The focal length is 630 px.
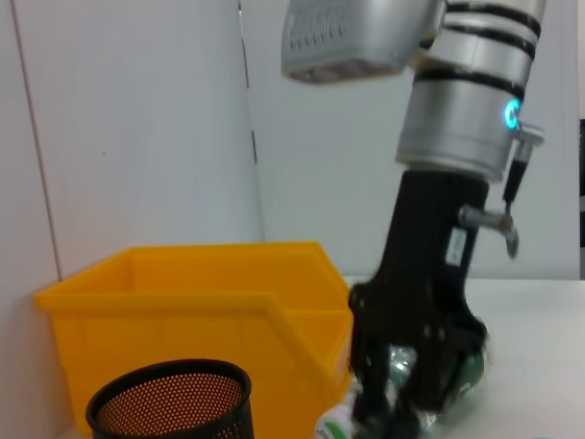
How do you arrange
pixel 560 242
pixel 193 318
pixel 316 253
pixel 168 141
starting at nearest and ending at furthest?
pixel 193 318
pixel 316 253
pixel 168 141
pixel 560 242

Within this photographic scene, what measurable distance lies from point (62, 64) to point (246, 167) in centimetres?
35.8

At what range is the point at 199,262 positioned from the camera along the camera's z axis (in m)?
0.57

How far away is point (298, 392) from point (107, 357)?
145 mm

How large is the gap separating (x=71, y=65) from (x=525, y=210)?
1.756ft

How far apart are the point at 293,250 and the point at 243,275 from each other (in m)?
0.05

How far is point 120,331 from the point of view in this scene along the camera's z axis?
0.46m

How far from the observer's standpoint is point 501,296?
28.69 inches

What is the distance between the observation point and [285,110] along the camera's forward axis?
837 mm

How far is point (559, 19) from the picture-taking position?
2.327ft

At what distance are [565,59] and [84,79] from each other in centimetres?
51.5

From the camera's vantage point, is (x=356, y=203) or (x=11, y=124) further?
(x=356, y=203)

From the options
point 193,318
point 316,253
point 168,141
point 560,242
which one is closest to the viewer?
point 193,318

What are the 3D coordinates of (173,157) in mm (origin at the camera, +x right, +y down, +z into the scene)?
(-126, -65, 670)

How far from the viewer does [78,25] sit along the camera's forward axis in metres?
0.53

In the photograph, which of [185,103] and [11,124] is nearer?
[11,124]

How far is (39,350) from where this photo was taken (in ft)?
1.59

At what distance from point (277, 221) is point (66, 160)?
15.98 inches

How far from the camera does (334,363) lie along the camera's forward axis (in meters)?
0.45

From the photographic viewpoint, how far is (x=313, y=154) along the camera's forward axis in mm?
841

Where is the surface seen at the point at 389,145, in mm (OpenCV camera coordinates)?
(123, -94, 806)

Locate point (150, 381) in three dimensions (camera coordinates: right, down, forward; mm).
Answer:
(-80, 92, 361)

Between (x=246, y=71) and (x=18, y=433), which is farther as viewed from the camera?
(x=246, y=71)
